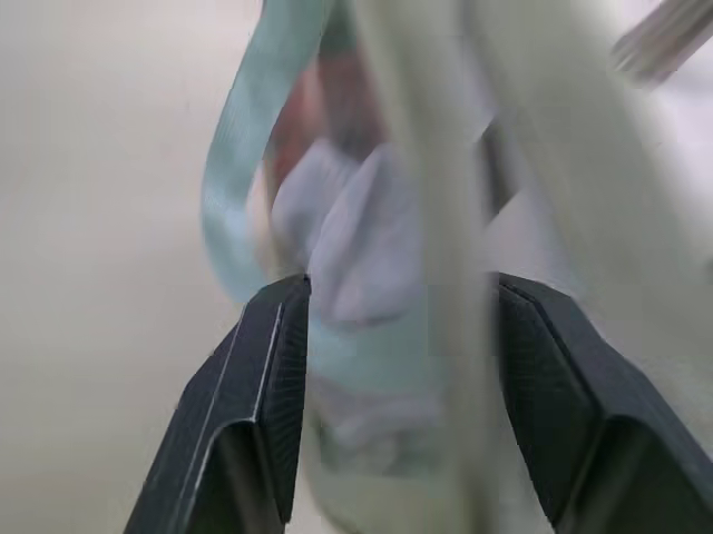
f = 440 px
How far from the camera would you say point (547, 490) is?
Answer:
Its depth is about 6.9 cm.
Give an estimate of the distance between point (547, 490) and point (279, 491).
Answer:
Estimated: 4.2 cm.
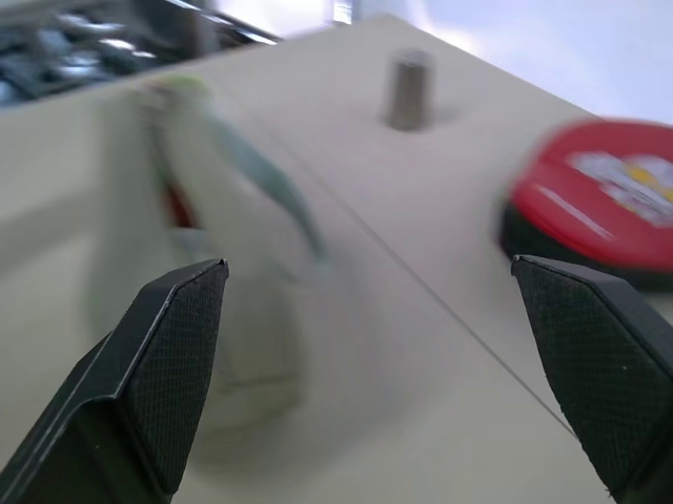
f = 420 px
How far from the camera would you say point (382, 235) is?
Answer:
Its depth is about 42.5 cm.
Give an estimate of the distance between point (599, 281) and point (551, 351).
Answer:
Estimated: 1.9 cm.
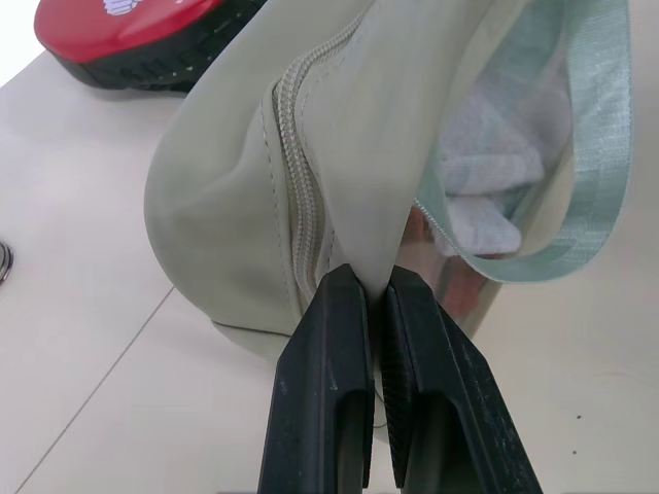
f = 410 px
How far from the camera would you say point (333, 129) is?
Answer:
Its depth is about 8.9 cm.
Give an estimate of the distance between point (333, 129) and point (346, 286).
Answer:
Estimated: 3.6 cm.
